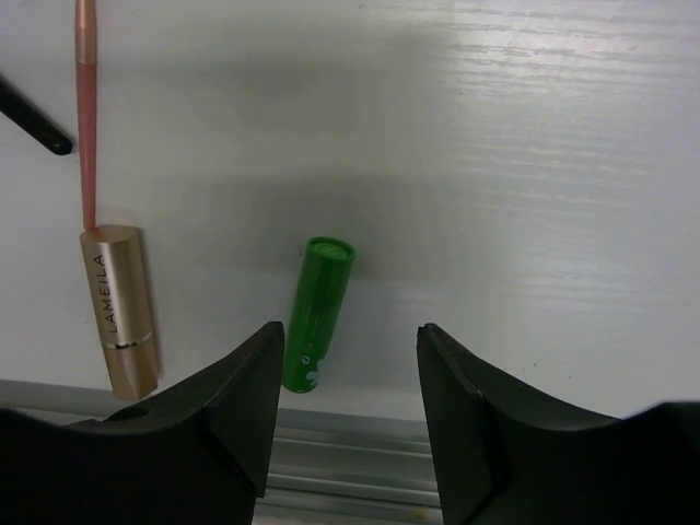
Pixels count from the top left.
**Question:** Between the rose-gold tube at column 117, row 305 and the metal rail at column 350, row 481, what's closest to the camera?
**Answer:** the rose-gold tube

**Question:** Which is nearer to us in this shot, the surface at column 162, row 255 or the surface at column 316, row 111?
**Answer:** the surface at column 316, row 111

**Question:** What is the distance between the camera and the green tube at column 317, row 313? Round it.
**Answer:** 17 cm

